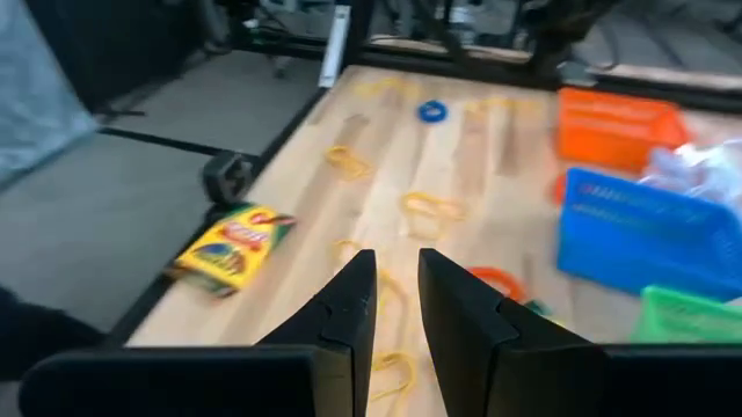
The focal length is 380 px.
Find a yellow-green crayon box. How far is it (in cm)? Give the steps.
Pixel: (217, 264)
Endpoints: (197, 284), (275, 213)
Size in pixels = √((275 − 197)² + (284 − 213)²) = 105 px
Real size ≈ 10.6 cm
Distance = focal length × real size / size in pixels = 380 × 10.6 / 105 = 38.4 cm
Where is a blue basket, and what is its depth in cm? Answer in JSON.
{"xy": [645, 236], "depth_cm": 40.9}
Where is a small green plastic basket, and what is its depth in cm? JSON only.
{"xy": [684, 317], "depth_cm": 29.6}
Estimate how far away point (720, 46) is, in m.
2.997
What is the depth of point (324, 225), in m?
0.418
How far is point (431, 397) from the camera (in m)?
0.286
